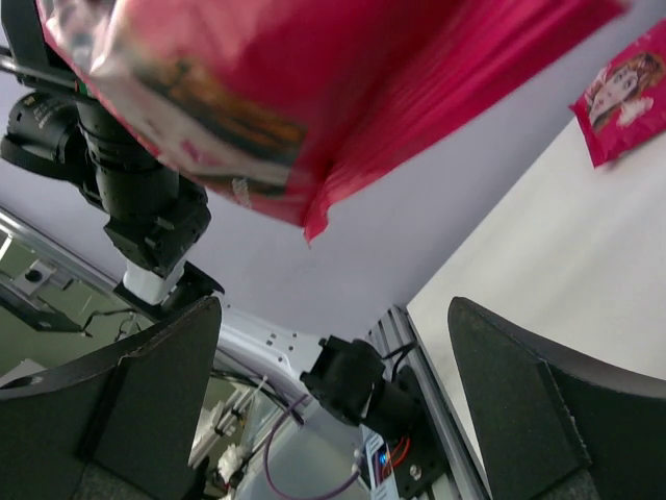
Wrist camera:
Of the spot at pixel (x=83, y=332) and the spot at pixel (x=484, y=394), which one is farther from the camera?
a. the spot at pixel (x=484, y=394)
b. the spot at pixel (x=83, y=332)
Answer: b
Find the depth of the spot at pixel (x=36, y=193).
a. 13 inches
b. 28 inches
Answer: b
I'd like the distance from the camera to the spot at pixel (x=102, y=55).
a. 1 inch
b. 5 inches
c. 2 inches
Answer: b
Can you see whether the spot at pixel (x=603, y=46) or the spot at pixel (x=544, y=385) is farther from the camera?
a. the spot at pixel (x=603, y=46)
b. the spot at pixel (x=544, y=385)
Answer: a
